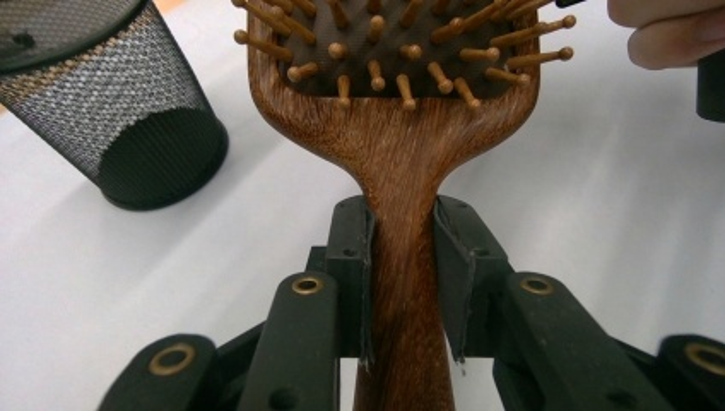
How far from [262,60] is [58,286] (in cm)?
19.0

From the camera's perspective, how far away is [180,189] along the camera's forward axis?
0.214 metres

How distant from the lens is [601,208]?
0.184m

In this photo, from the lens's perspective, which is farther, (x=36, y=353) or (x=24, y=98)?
(x=36, y=353)

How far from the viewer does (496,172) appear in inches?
8.01

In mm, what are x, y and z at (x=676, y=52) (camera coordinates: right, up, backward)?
(121, 60, -143)

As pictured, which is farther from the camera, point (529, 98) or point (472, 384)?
point (472, 384)

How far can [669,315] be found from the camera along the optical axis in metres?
0.152

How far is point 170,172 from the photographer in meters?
0.205

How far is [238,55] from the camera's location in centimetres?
29.8

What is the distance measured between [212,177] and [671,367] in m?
0.223

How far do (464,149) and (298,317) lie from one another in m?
0.055

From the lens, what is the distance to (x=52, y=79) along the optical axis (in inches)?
5.72

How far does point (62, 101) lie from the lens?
0.154 meters

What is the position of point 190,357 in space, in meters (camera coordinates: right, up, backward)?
(-0.027, -0.023, -0.057)

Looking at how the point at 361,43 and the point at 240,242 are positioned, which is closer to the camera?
the point at 361,43

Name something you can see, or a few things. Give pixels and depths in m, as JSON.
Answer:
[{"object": "brush", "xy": [400, 146], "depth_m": 0.087}]
